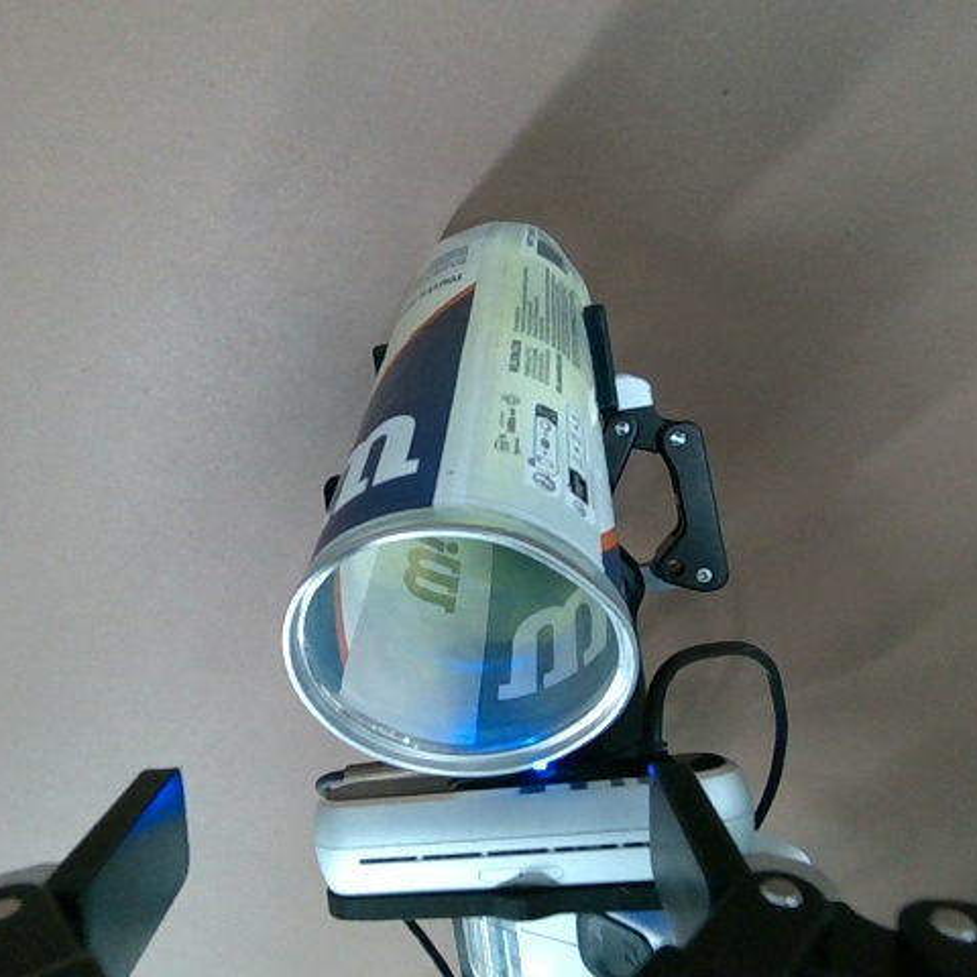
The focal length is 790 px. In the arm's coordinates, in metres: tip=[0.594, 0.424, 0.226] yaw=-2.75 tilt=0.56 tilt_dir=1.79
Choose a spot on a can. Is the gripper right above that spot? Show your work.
Can: pixel (463, 642)
Spot straight below the gripper: (454, 556)
Error right in the picture ≈ 0.004 m
Error up in the picture ≈ -0.010 m
Picture right, in the arm's axes = (cos(yaw), sin(yaw)) = (cos(-2.75), sin(-2.75)) = (-0.924, -0.382)
Picture up, in the arm's axes = (-sin(yaw), cos(yaw)) = (0.382, -0.924)
Move = error right × picture right + error up × picture up = 0.004 × (-0.924, -0.382) + (-0.010) × (0.382, -0.924) = (-0.008, 0.008) m
New position = tip + move = (0.594, 0.424) + (-0.008, 0.008) = (0.586, 0.432) m
Distance to move = √((-0.008)² + 0.008²) = 0.011 m
Lined up (within 0.02 m)? 0.011 < 0.02, so yes
